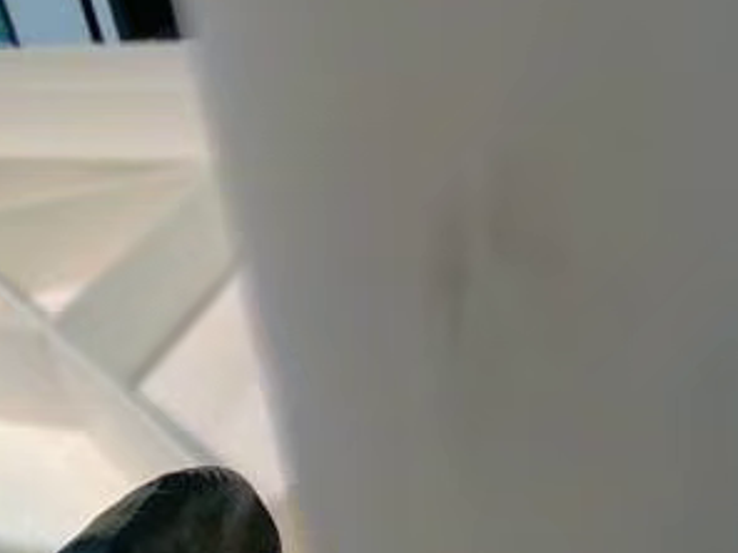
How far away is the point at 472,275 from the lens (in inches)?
2.04

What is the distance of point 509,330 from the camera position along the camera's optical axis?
5.2 cm

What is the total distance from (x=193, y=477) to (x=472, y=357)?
0.04m

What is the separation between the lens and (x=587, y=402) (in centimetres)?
5.2

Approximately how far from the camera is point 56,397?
258mm

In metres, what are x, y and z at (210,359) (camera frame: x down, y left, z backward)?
(0.024, 0.045, -0.288)

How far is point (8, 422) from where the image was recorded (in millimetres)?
264

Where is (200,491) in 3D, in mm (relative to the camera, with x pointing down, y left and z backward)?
(19, 14, -86)

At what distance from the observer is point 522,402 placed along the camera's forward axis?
53 mm

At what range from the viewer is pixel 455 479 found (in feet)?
0.18

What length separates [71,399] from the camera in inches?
10.05

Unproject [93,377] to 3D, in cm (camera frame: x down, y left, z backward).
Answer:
(2.5, 6.8, -25.0)

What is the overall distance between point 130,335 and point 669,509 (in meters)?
0.25

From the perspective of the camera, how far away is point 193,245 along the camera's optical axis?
32.6 cm
